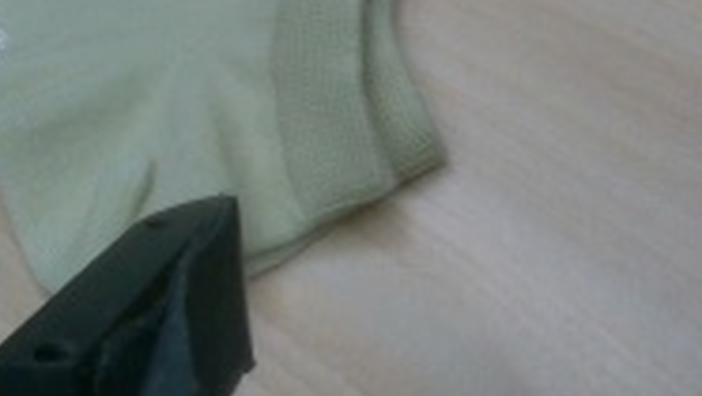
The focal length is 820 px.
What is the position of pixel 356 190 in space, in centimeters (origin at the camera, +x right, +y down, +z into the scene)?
(0.2, -0.1, 15.3)

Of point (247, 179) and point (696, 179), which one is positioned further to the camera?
point (247, 179)

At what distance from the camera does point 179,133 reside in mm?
171

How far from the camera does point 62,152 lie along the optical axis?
0.176 metres

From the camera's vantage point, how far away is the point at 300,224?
154 mm

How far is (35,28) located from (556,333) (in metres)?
0.136

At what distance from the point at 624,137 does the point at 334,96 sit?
0.188 feet

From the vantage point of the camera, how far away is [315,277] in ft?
0.487

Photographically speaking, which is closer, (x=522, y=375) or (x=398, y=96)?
(x=522, y=375)

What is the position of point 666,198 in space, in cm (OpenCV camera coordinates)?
(5.5, 0.0, 13.8)

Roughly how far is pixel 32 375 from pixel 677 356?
97 mm

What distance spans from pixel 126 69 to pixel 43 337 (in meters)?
0.121

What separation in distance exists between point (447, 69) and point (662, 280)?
0.060 metres

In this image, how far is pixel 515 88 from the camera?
15.7 cm

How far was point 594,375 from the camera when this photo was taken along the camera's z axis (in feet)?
0.417

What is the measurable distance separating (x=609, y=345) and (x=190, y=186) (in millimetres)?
84

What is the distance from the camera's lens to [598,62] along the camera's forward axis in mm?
155

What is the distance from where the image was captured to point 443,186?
15.0 cm

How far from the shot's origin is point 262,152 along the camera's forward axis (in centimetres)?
16.3

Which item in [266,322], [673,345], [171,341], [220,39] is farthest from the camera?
[220,39]

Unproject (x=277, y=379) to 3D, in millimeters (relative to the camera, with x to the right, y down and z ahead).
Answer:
(-12, 30, 141)

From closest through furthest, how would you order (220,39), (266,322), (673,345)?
(673,345) → (266,322) → (220,39)

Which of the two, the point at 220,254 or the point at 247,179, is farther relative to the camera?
the point at 247,179
